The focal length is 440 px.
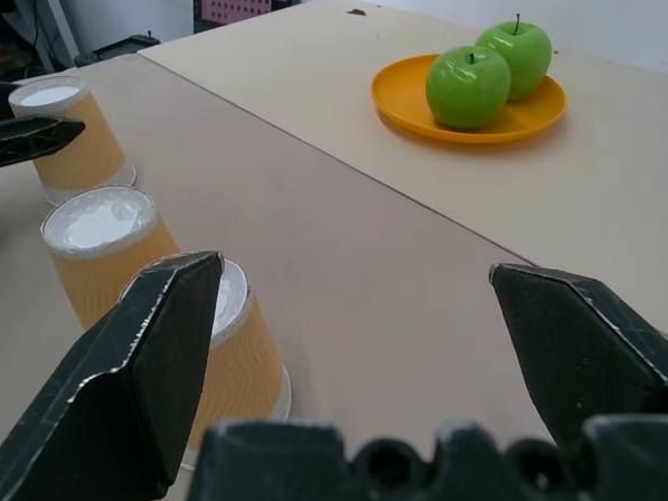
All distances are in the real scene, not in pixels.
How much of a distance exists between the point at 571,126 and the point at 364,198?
240 mm

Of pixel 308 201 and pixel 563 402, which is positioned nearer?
pixel 563 402

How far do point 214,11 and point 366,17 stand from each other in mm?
437

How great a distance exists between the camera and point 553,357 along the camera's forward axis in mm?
79

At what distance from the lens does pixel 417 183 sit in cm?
38.6

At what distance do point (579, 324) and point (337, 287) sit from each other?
22.9 cm

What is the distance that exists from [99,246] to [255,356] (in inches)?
3.43

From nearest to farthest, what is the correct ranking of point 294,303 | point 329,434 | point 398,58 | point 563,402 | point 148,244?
point 329,434, point 563,402, point 148,244, point 294,303, point 398,58

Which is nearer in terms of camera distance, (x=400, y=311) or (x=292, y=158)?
(x=400, y=311)

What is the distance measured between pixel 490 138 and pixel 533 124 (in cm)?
6.3

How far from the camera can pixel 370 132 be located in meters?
0.459

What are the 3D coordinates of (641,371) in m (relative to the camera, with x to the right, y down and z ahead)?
(0.043, 0.017, 0.061)

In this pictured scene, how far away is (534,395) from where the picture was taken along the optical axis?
8.6cm

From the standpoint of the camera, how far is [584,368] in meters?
0.071

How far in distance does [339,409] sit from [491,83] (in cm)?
32.2

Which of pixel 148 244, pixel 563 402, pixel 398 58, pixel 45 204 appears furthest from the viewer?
pixel 398 58

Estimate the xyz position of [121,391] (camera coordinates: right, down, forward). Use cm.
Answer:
(-2.8, 1.9, 5.8)

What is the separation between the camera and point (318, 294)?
29.5 centimetres

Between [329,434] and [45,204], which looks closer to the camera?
[329,434]

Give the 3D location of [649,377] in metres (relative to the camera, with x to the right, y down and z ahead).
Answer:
(0.043, 0.017, 0.060)

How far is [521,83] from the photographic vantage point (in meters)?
0.448

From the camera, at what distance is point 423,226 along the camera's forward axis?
34.4 cm

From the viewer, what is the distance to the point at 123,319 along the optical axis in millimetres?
65
